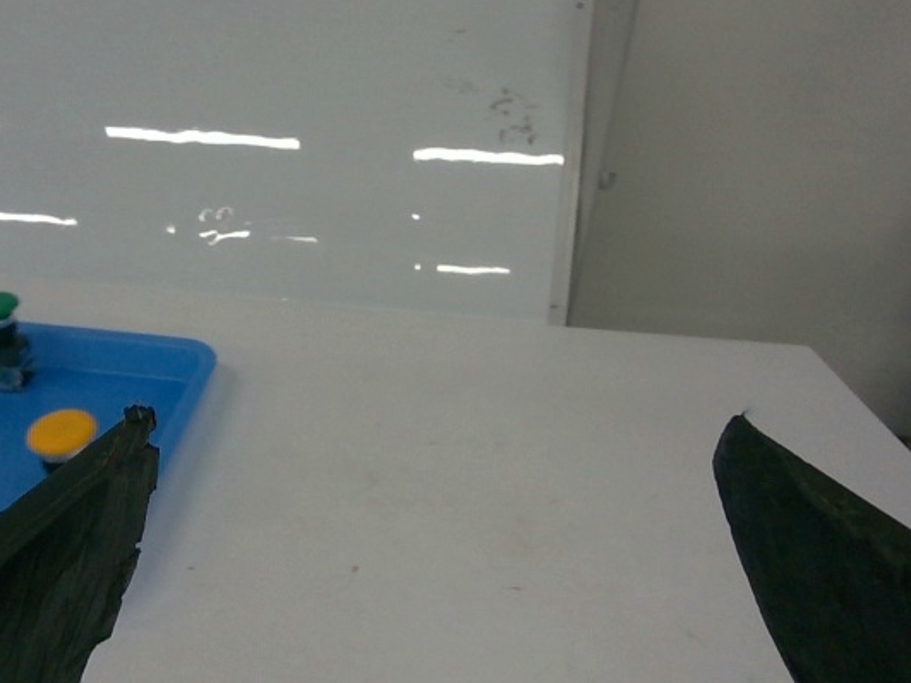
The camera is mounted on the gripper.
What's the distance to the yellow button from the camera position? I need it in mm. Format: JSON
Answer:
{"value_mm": 413}
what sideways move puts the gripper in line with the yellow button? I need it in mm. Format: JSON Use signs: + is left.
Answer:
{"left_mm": 200}
